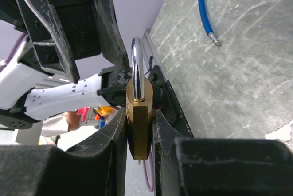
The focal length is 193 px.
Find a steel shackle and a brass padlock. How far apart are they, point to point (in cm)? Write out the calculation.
Steel shackle: at (137, 67), depth ≈ 10.4 cm
Brass padlock: at (139, 116), depth ≈ 10.9 cm
Difference across the image ≈ 2.7 cm
Depth difference = 10.9 − 10.4 = 0.5 cm
Straight-line distance = √(difference across the image² + depth difference²) = √(2.7² + 0.5²) = 2.7 cm
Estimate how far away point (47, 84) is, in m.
0.600
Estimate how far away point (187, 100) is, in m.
0.391
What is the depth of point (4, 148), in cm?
3.4
